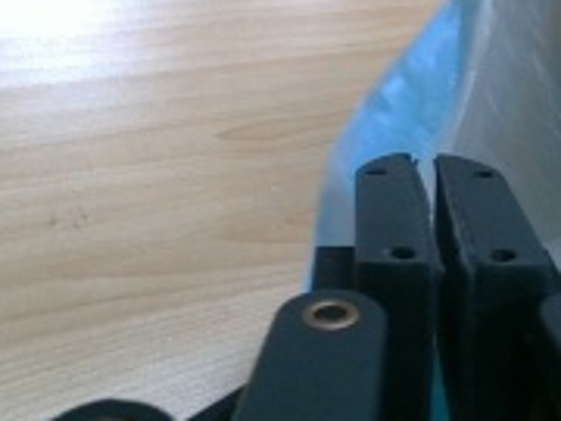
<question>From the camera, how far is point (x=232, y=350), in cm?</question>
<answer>~25 cm</answer>
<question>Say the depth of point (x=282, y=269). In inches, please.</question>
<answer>~11 in</answer>
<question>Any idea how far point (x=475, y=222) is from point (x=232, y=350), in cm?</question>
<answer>~17 cm</answer>
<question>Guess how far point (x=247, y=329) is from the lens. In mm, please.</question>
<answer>~254 mm</answer>
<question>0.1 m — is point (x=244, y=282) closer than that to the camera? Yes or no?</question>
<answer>no</answer>
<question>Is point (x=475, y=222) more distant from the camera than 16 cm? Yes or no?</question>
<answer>no</answer>
